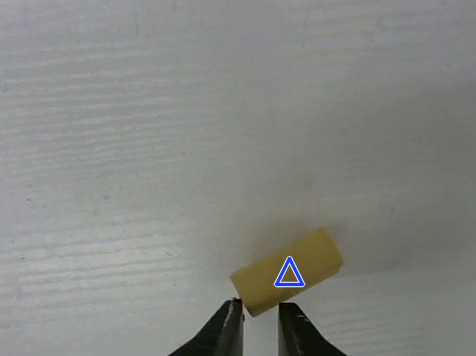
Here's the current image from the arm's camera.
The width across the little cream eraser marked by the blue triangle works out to 0.6 inches.
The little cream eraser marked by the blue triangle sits 5.7 inches from the camera.
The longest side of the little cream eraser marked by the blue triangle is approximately 1.3 inches.
